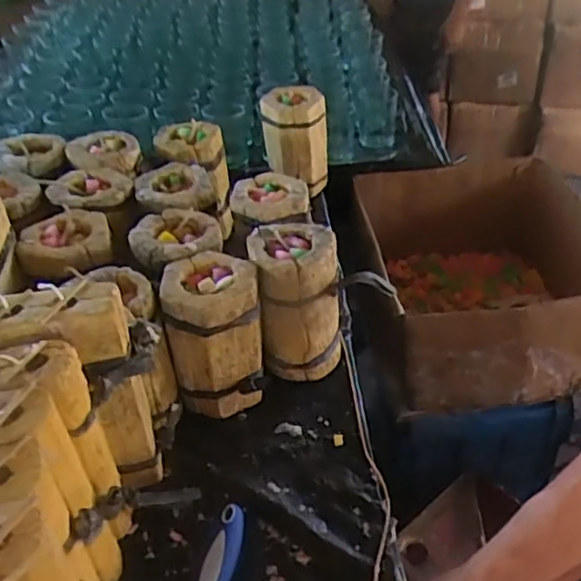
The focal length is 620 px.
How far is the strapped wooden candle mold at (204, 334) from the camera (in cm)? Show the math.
Opposite edges: (206, 251), (224, 418)
Physical size ≈ 17.6 cm
Apparent size = √((224 − 206)² + (418 − 251)²) = 168 px
Distance from the camera = focal length × physical size ÷ apparent size = 620 × 17.6 ÷ 168 = 65.0 cm
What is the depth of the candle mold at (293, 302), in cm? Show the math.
Opposite edges: (289, 223), (305, 382)
Physical size ≈ 17.9 cm
Apparent size = √((305 − 289)² + (382 − 223)²) = 160 px
Distance from the camera = focal length × physical size ÷ apparent size = 620 × 17.9 ÷ 160 = 69.4 cm
